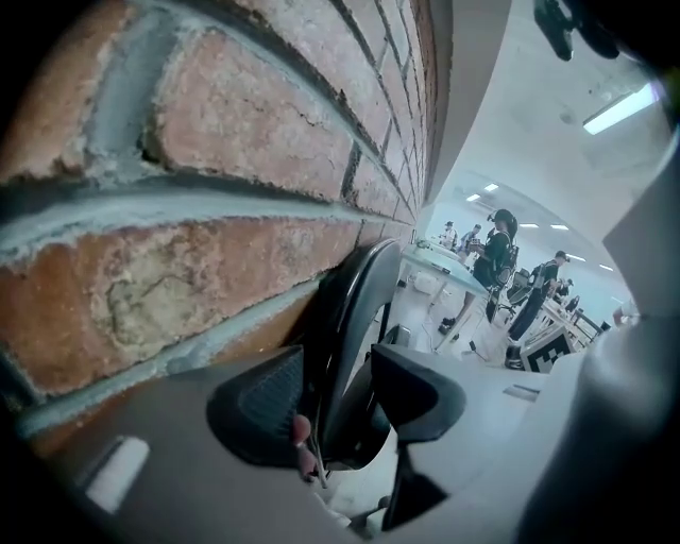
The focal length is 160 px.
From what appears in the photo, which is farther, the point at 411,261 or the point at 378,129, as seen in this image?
the point at 411,261

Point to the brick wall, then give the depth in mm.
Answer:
(213, 158), 37 mm

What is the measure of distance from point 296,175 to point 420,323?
2.109 metres

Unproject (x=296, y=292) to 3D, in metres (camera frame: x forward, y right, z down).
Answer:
(0.115, -0.032, 0.018)

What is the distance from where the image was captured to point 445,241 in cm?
369.6

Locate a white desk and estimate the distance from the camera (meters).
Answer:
(441, 272), 1.168 meters

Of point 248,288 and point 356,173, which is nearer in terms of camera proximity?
point 248,288

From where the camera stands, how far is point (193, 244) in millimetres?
42

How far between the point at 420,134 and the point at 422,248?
127.6 centimetres

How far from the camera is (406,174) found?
0.995 feet

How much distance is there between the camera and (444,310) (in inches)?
87.83

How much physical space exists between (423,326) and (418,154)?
1888 mm

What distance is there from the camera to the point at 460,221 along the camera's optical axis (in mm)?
3651

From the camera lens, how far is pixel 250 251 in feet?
0.215

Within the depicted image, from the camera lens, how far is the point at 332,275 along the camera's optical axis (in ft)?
0.504

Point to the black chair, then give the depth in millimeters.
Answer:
(360,303), 130 millimeters

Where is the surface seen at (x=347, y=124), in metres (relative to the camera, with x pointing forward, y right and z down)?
(0.083, 0.005, -0.093)

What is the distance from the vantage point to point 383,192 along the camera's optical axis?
7.99 inches

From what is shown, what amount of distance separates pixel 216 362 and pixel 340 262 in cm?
12.9

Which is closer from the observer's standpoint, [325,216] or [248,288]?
[248,288]
